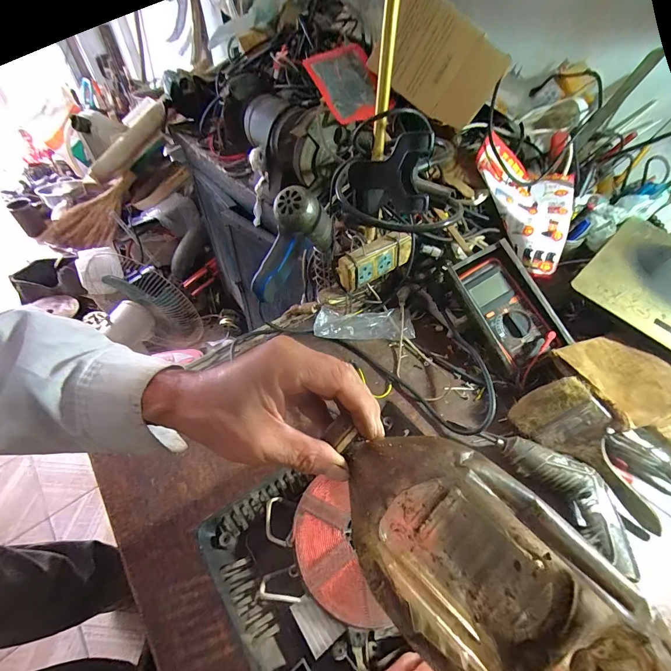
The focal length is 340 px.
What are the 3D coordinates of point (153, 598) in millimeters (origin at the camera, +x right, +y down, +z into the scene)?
(-192, 277, 353)

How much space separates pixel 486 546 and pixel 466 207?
0.617m

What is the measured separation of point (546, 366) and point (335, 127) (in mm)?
577

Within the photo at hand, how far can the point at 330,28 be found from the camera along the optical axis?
2.335ft

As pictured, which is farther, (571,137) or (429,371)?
(571,137)

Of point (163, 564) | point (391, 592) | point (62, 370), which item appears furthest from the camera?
point (163, 564)

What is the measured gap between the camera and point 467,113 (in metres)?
0.652

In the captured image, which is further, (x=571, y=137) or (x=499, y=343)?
(x=571, y=137)

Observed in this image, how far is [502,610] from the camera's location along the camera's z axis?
22.7 centimetres

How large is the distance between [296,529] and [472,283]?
44.9 centimetres

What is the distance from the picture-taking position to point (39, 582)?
0.597 metres

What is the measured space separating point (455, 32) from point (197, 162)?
2.874 ft

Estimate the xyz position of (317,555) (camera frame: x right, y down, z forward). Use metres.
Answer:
(-0.018, 0.224, 0.341)

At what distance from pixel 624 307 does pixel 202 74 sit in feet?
3.565

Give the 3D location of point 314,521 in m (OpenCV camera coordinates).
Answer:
(-0.023, 0.200, 0.360)

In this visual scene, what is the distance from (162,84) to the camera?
1.024 metres

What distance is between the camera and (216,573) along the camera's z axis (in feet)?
1.087

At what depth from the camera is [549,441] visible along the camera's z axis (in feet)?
1.508

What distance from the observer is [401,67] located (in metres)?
0.587

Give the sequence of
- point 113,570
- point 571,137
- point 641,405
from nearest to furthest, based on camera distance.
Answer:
point 641,405
point 571,137
point 113,570

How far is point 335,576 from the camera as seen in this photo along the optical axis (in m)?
0.329

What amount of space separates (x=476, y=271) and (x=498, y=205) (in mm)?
192

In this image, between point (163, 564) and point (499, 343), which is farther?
point (499, 343)
